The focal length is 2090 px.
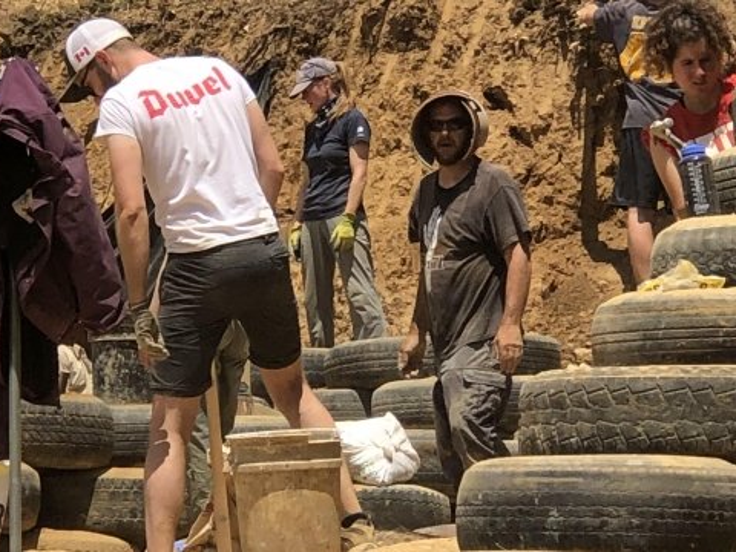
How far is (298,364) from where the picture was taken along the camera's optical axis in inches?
318

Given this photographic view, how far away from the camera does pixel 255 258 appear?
25.5 feet

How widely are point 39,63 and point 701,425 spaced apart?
1642 cm

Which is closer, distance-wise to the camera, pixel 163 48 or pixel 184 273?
pixel 184 273

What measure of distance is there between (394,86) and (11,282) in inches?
515

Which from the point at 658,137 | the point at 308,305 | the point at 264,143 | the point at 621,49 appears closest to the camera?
the point at 264,143

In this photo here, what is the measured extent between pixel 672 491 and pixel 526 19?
11623 mm

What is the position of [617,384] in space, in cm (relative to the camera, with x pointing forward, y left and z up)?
(795, -94, -41)

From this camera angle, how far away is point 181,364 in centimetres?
772

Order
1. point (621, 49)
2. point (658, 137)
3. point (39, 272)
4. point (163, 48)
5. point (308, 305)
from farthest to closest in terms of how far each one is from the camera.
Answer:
point (163, 48) → point (308, 305) → point (621, 49) → point (658, 137) → point (39, 272)

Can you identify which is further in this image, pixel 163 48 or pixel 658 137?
pixel 163 48

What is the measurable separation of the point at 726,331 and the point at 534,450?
0.90m

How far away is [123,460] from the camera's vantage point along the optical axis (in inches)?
426

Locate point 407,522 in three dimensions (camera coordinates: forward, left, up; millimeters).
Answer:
(10058, -187, -1182)

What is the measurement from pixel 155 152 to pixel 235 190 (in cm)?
33

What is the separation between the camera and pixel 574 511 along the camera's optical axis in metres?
7.56

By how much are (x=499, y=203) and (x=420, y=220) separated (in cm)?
51

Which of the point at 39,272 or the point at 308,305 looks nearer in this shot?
the point at 39,272

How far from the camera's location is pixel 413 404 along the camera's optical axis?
11148mm

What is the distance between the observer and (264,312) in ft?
25.7

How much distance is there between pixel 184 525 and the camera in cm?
955

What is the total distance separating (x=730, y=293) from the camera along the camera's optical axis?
840cm

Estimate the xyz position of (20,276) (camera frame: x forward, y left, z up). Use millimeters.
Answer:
(6795, 1135, -3)
